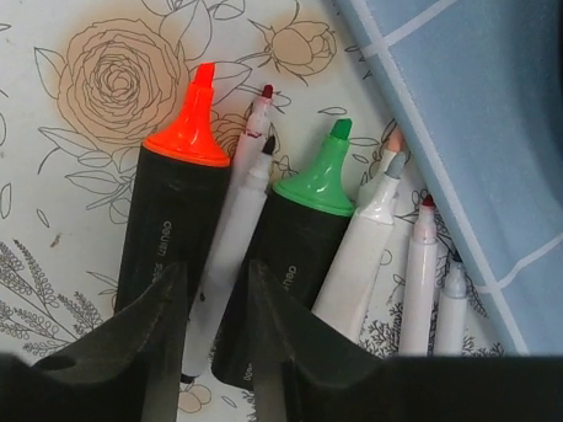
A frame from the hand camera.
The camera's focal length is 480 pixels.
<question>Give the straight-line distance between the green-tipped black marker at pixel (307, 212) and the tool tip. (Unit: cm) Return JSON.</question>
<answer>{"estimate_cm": 3.3}</answer>
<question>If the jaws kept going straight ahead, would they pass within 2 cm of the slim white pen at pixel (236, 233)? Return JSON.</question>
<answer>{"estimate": true}</answer>
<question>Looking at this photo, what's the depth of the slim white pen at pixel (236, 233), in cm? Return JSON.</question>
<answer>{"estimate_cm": 14.9}</answer>
